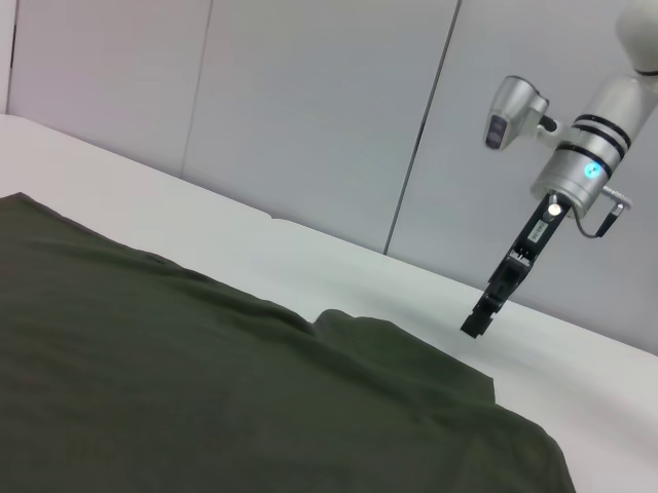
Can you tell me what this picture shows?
A dark green cloth lies spread over a white table, with a silver robot arm and its black gripper reaching in from the upper right in front of a pale panelled wall.

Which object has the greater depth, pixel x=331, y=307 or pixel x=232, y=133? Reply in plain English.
In this photo, of pixel x=331, y=307 and pixel x=232, y=133, the more distant one is pixel x=232, y=133.

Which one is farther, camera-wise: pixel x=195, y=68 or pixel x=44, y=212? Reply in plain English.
In this photo, of pixel x=195, y=68 and pixel x=44, y=212, the more distant one is pixel x=195, y=68.

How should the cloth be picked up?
Gently pinch a raised fold or edge.

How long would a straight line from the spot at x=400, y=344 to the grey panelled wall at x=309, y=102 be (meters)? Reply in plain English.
The vector from the spot at x=400, y=344 to the grey panelled wall at x=309, y=102 has a length of 0.442 m.

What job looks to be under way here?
A robot arm seems to be getting ready to handle or fold a piece of fabric on a table.

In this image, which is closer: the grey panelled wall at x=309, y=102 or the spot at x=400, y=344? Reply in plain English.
Between the grey panelled wall at x=309, y=102 and the spot at x=400, y=344, the one that comes first in depth is the spot at x=400, y=344.

